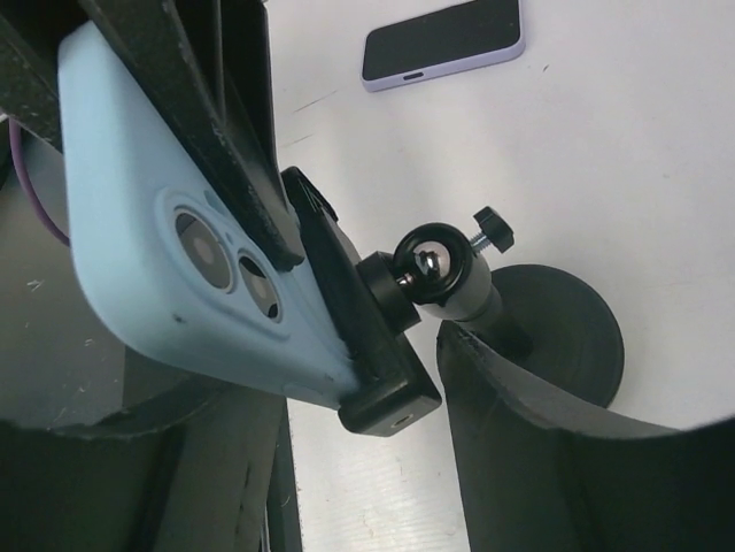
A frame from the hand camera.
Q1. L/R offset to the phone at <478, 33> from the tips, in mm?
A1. Estimate: 97 millimetres to the right.

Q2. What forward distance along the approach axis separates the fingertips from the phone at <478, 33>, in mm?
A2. 336 millimetres from the fingertips.

